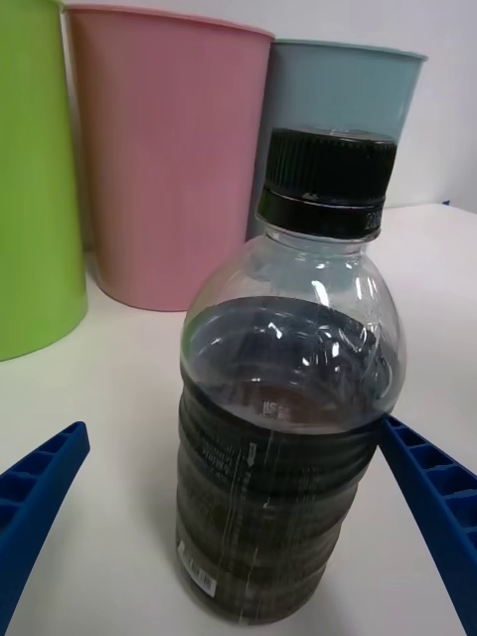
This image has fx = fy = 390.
Operator: Scanning this image right to left, as in Arabic, would you reach the lime green cup before or after the centre?
Robot: after
Operator: If tape were laid horizontally from the left edge of the picture, which would it reach using less tape, the bottle at 288,374 or the lime green cup?
Robot: the lime green cup
Operator: Does reaching the lime green cup with the camera take a longer move than reaching the bottle at 288,374?
Robot: yes
Operator: Which wording, closer to or farther from, turns 'the bottle at 288,374 is ___ the lens than the lime green cup' into a correct statement?
Robot: closer to
